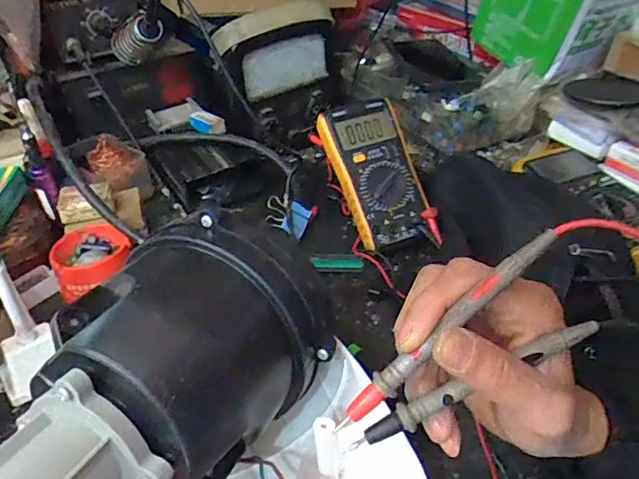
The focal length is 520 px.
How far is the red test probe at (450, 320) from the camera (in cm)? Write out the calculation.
Endpoints: (335, 432), (548, 229)
Physical size ≈ 13.8 cm
Size in the image = sqrt((548 - 335)^2 + (432 - 229)^2) = 294 px
Distance from the camera = focal length * physical size / size in the image = 520 * 13.8 / 294 = 24.4 cm
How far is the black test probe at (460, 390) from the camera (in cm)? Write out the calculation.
Endpoints: (352, 444), (600, 326)
Physical size ≈ 13.4 cm
Size in the image = sqrt((600 - 352)^2 + (444 - 326)^2) = 275 px
Distance from the camera = focal length * physical size / size in the image = 520 * 13.4 / 275 = 25.3 cm
